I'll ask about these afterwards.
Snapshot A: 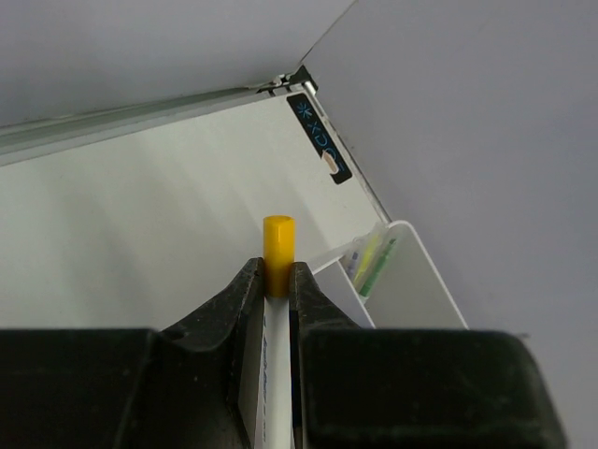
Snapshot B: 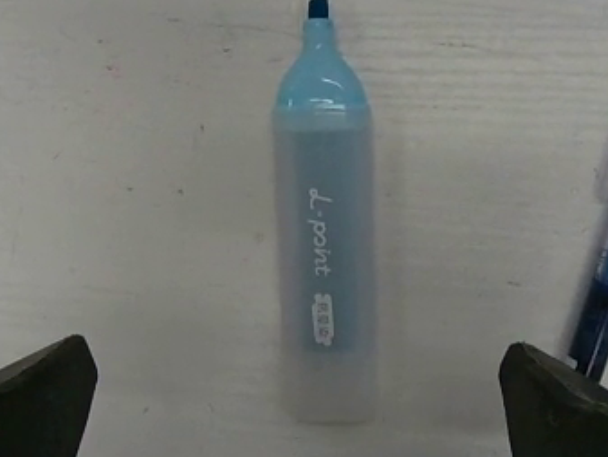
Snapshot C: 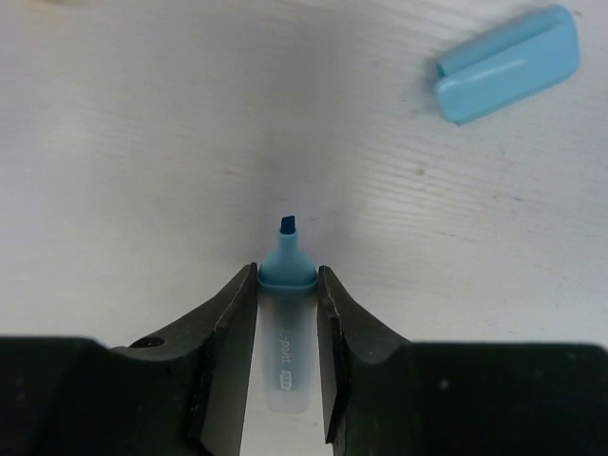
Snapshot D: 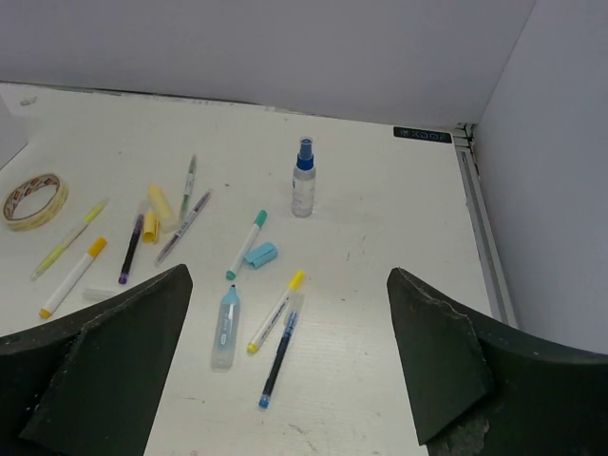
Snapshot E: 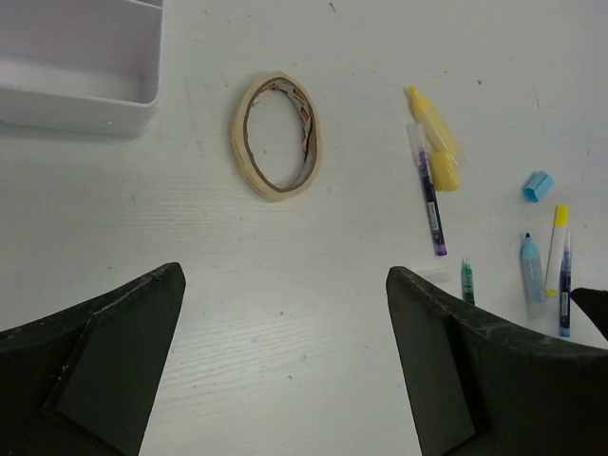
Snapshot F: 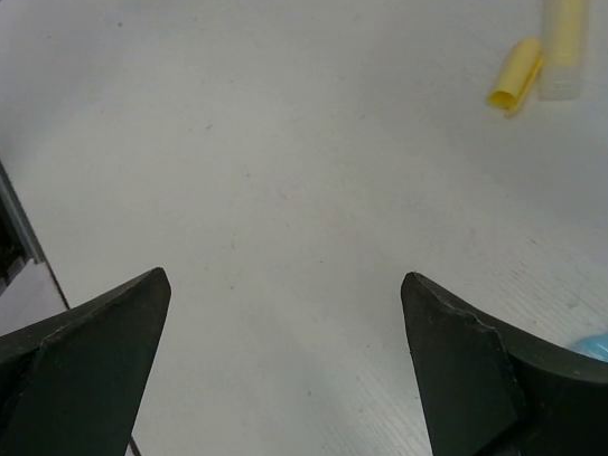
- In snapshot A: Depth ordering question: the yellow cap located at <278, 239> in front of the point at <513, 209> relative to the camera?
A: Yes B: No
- A
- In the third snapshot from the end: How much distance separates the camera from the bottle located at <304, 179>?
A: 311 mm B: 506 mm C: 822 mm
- B
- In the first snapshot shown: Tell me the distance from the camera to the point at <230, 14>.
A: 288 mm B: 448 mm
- A
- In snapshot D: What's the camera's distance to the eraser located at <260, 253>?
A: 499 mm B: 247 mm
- A
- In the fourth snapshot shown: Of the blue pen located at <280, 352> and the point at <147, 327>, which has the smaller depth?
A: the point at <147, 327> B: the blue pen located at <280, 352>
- A
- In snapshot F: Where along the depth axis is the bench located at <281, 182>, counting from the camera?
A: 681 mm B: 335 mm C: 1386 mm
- B
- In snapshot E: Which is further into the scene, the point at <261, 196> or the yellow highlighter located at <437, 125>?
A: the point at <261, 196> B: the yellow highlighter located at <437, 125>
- B
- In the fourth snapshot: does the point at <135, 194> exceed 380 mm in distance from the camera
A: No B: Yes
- B
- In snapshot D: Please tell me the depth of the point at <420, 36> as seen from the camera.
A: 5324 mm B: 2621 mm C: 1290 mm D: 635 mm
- D
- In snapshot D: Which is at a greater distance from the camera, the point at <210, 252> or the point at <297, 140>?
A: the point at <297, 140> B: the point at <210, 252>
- A
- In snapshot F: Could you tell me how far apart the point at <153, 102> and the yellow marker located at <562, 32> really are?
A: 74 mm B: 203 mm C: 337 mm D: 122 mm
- C
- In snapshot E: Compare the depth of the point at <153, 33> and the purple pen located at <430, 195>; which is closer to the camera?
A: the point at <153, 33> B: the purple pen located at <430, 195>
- A
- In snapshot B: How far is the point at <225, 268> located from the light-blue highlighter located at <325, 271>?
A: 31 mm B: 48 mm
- A
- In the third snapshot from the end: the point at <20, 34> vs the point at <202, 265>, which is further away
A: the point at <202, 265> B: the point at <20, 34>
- B
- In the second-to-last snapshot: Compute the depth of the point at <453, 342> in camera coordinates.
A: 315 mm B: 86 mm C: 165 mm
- B
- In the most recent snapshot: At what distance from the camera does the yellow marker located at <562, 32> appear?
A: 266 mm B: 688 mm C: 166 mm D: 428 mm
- A
